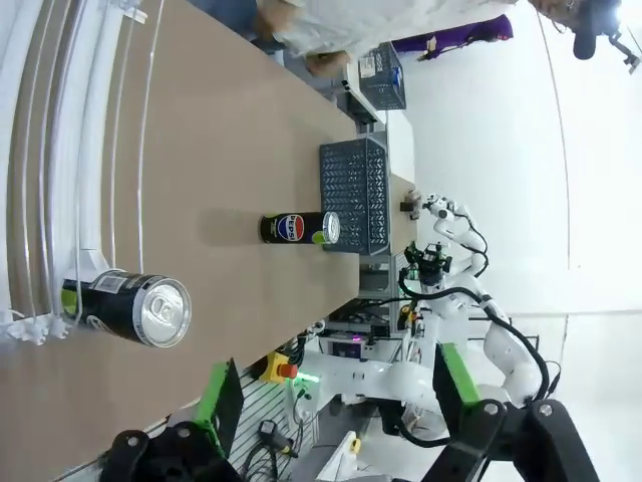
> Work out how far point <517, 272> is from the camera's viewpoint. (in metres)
It's about 3.741 m away.
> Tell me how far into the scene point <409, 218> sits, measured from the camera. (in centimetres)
Approximately 301.7 cm.
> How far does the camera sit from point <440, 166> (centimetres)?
Point <440, 166> sits about 408.8 cm away.
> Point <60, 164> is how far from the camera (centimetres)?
Point <60, 164> sits about 28.5 cm away.
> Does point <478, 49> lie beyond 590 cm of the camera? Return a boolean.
false
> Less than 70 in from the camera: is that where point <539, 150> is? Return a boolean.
false
